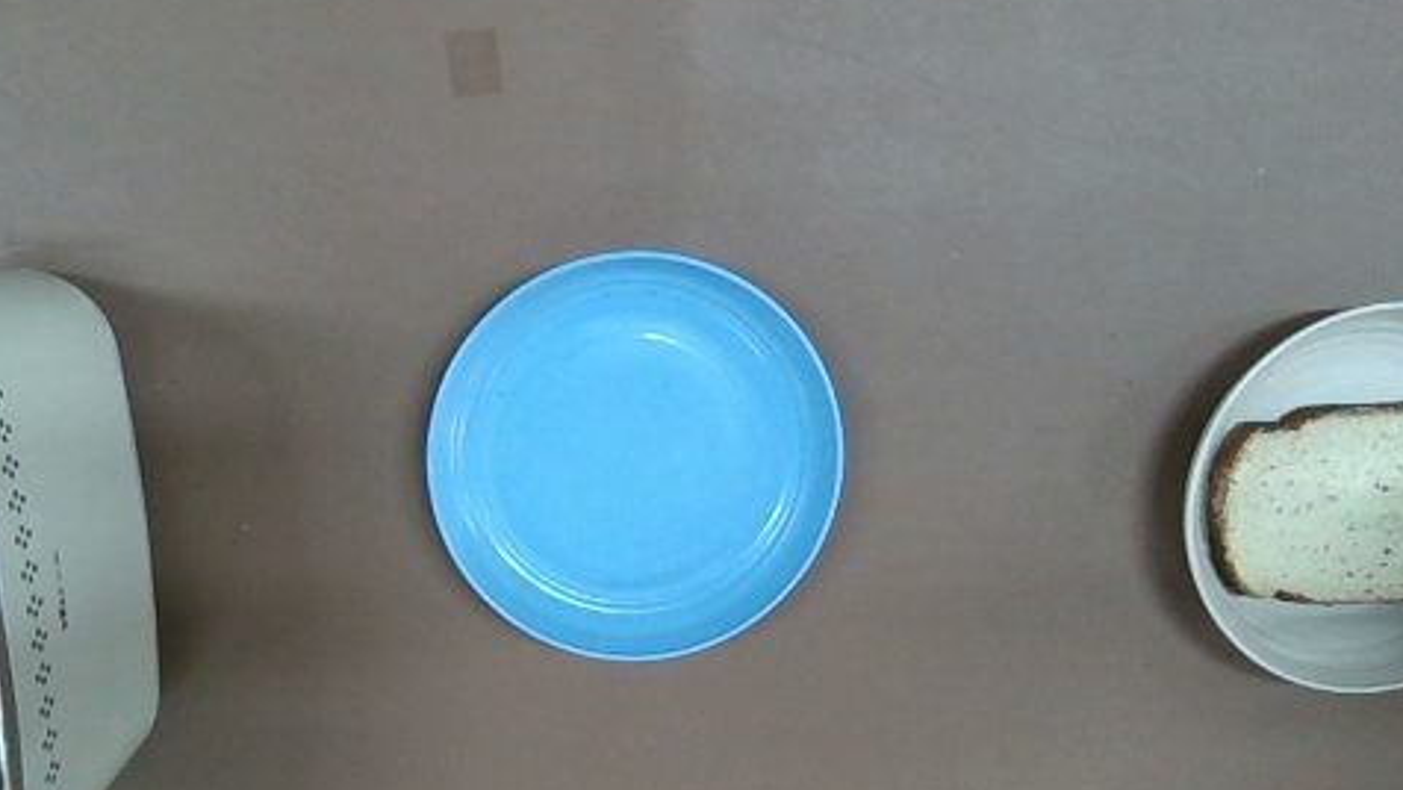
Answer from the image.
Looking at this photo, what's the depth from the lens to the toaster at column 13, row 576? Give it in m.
Approximately 0.403 metres.
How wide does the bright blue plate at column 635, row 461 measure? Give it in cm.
Around 19.9 centimetres across.
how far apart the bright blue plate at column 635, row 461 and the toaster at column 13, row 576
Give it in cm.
~28.1 centimetres
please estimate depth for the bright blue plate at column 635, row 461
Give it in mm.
Approximately 557 millimetres.
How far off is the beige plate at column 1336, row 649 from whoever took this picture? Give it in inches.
That's 22.8 inches.
